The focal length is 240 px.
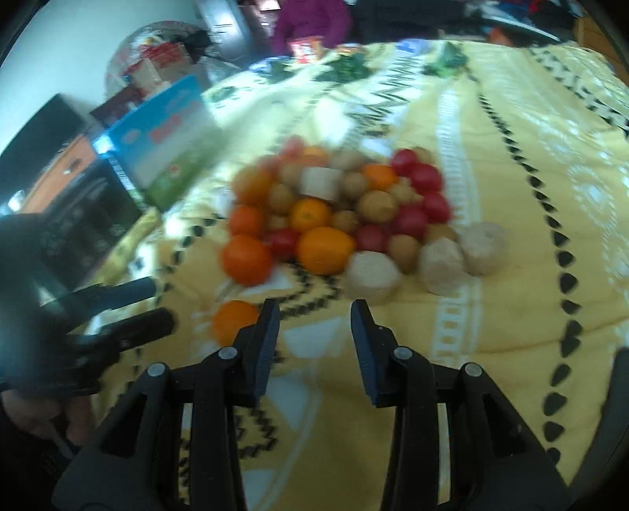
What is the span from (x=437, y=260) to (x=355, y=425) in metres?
0.105

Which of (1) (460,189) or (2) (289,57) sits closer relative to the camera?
(1) (460,189)

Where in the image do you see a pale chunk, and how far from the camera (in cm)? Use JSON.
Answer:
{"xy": [374, 275], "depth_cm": 14.4}

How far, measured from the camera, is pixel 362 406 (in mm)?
107

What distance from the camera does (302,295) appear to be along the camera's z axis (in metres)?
0.170

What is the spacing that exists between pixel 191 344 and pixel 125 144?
26.4cm

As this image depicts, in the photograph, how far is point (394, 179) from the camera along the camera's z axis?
19.4 cm

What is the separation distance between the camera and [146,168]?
26.1 centimetres

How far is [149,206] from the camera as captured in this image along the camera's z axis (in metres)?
0.265

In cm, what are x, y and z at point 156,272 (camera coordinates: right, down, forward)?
(-16.3, 2.3, 21.8)

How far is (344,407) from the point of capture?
11.0 cm

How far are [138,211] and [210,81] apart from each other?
1904mm

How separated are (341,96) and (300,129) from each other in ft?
0.426

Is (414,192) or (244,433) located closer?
(244,433)

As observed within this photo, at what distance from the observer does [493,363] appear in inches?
3.67

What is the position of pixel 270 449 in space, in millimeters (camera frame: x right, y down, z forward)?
(-23, 112, 101)

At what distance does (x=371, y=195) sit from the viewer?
175 millimetres

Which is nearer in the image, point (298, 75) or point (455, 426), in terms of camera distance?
point (455, 426)
